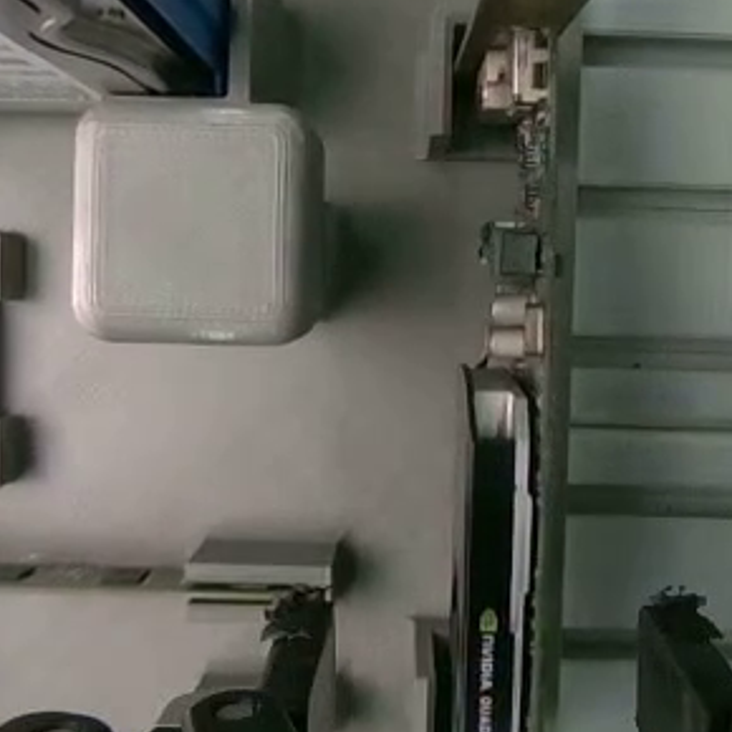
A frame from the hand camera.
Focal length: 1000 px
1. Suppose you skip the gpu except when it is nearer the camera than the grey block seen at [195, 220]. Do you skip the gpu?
yes
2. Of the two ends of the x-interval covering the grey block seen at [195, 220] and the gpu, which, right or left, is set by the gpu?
right
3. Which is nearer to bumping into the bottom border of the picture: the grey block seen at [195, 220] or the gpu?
the gpu
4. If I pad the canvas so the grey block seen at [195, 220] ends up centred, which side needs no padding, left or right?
right
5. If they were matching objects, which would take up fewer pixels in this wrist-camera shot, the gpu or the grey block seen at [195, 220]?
the gpu
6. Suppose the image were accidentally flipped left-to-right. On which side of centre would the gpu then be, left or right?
left
